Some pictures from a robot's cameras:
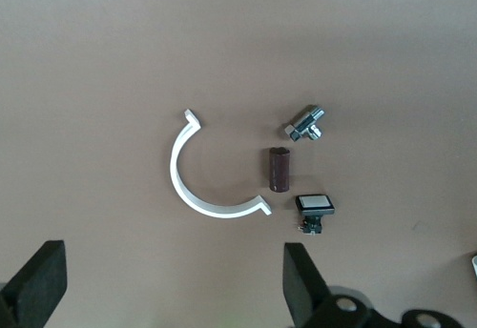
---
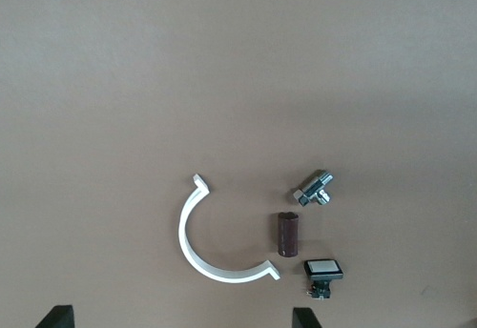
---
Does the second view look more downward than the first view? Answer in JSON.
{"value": "no"}
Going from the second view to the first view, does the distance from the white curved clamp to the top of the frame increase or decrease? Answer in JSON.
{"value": "decrease"}
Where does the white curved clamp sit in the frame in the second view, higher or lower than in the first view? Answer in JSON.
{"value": "lower"}
